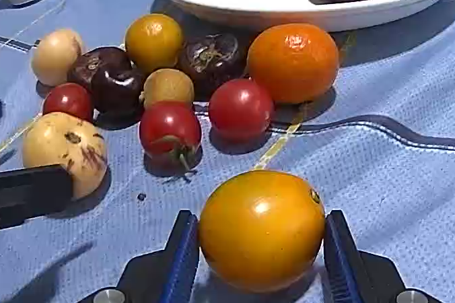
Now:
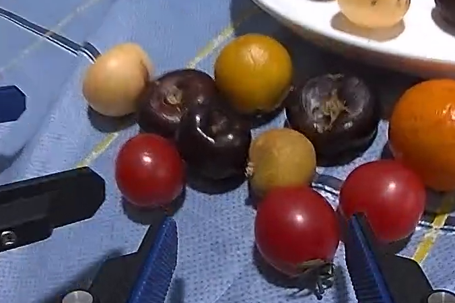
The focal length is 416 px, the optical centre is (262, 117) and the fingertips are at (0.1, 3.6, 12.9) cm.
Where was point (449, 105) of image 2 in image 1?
[288, 36]
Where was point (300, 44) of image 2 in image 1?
[196, 22]
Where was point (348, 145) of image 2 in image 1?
[221, 81]
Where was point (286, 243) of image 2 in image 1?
[157, 135]
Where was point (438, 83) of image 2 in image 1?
[285, 25]
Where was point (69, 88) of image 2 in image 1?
[22, 74]
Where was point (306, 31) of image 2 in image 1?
[197, 8]
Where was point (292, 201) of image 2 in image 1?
[165, 109]
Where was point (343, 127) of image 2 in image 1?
[215, 66]
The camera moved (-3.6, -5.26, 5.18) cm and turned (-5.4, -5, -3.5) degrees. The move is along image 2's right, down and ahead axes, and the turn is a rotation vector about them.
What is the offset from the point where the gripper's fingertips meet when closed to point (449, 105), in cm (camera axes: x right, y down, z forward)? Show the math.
Same point in image 1: (288, 36)
Lens distortion: too large to triangulate
Depth ≈ 13.9 cm
Right of the camera ≈ 6.7 cm
Down from the camera ≈ -0.5 cm
Offset = (right, down, depth) − fingertips = (6.7, -0.5, 13.9) − (0.1, 3.6, 12.9) = (6.6, -4.1, 1.0) cm
Between the fingers? no
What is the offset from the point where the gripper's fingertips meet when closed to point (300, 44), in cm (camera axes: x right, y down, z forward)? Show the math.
Same point in image 1: (196, 22)
Lens distortion: small
With the camera's turn undone = (196, 22) rotated by (5.4, 5, 3.5) degrees = (239, -22)
Shift in y = -22 − 44 = -66 px
Pixels from centre = -22 − 117 = -139 px
Depth = (focal length × move down − pixels from centre × move ahead) / shift = (416 × (-5.26) − (-139) × 5.18) / (-66) = (-2188.16 − (-720.02)) / (-66) = -1468.14 / (-66) = 22.2 cm
Right of the camera = (x − centre x) × depth / focal length = (300 − 262) × 22.2 / 416 = 2.0 cm
Down from the camera = (y − centre y) × depth / focal length = (44 − 117) × 22.2 / 416 = -3.9 cm
Offset = (right, down, depth) − fingertips = (2.0, -3.9, 22.2) − (0.1, 3.6, 12.9) = (1.9, -7.5, 9.3) cm
Between the fingers? no
